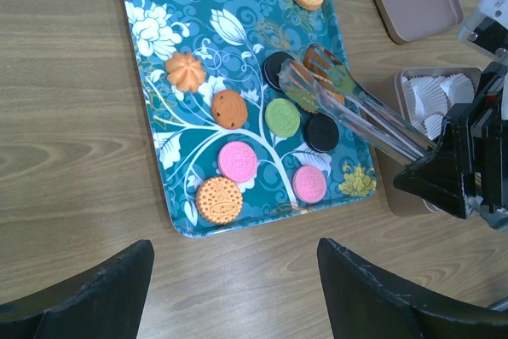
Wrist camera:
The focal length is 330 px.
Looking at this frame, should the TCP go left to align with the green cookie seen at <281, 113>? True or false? False
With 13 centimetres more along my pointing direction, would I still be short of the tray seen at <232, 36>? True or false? True
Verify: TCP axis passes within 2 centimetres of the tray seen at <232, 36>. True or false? False
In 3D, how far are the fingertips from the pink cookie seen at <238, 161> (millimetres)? Roughly 216 millimetres
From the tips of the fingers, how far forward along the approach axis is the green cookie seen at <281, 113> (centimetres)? Roughly 24.7 centimetres
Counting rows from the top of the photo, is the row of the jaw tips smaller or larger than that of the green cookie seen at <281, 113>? Larger
